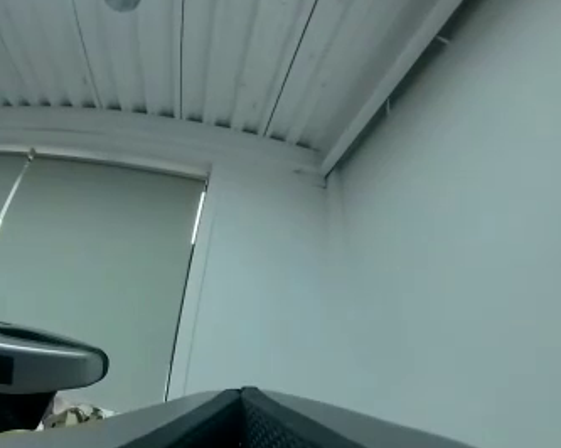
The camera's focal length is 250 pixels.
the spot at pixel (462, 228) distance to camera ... 96 cm
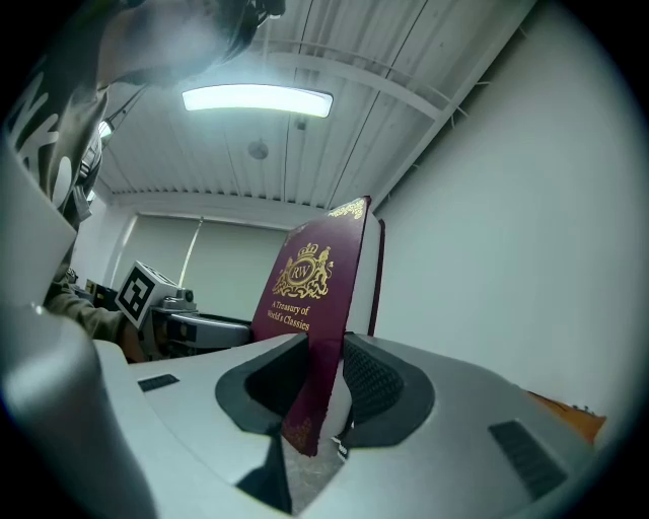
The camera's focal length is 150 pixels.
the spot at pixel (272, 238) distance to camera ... 219 cm
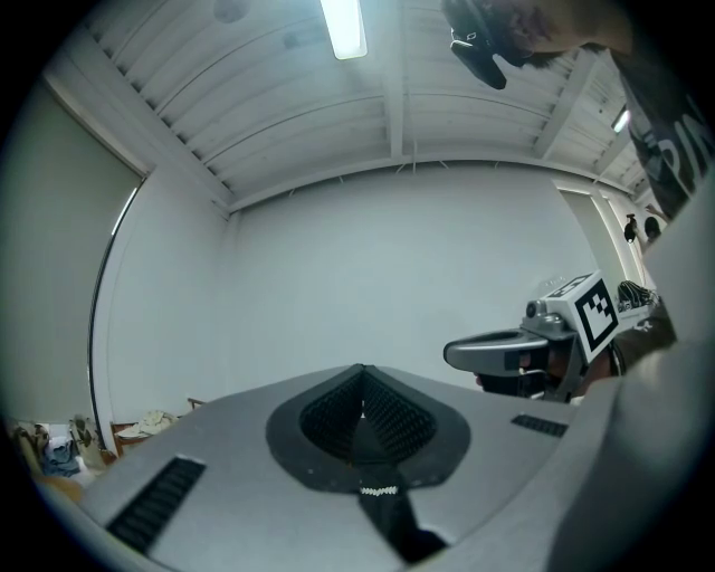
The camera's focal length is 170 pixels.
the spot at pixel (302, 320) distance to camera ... 120 cm
